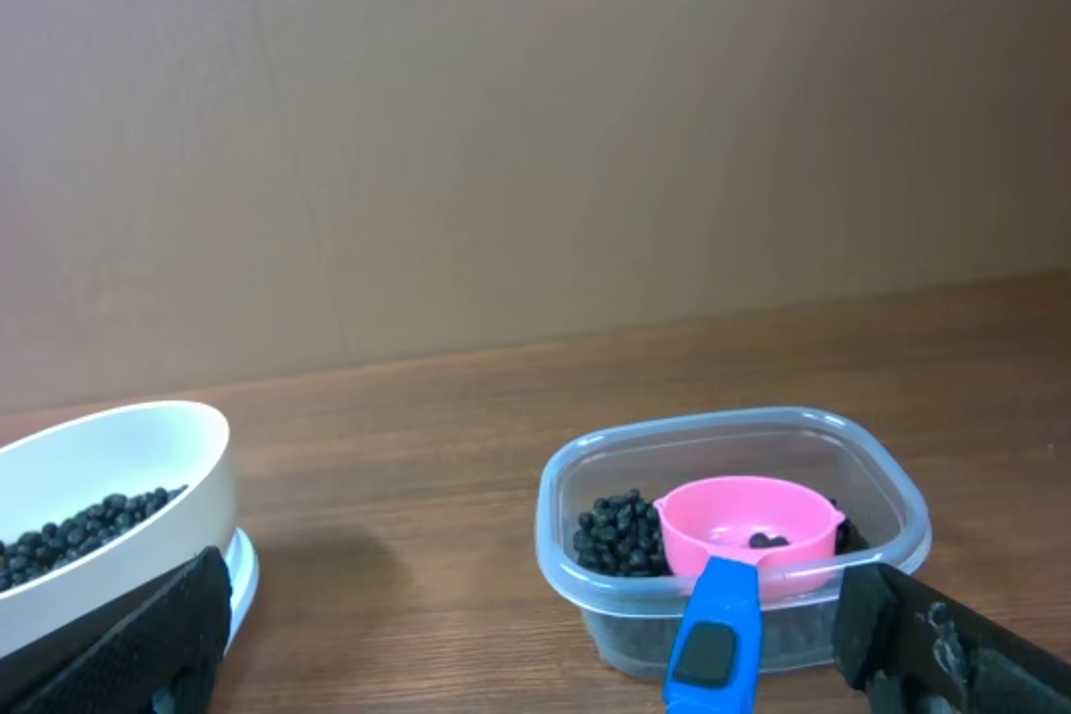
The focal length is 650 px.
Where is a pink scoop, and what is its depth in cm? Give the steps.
Pixel: (722, 508)
Endpoints: (662, 532), (835, 510)
Apparent span = √((835 − 662)² + (532 − 510)²) = 174 px
Actual span ≈ 7.6 cm
Depth = focal length × actual span ÷ apparent span = 650 × 7.6 ÷ 174 = 28.4 cm
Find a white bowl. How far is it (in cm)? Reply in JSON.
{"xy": [127, 449], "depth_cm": 38.7}
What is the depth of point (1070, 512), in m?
0.332
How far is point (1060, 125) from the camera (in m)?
0.547
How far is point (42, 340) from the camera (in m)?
0.648
